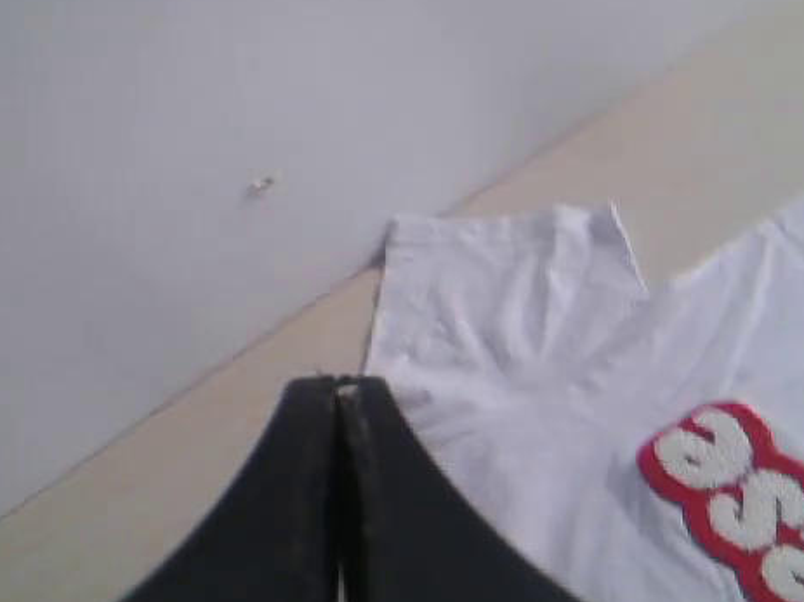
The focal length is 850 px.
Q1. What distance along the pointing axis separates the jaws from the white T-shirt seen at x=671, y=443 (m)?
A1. 0.285 m

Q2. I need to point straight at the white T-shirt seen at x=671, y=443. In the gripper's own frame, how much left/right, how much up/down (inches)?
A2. right 7.1 in / down 8.0 in

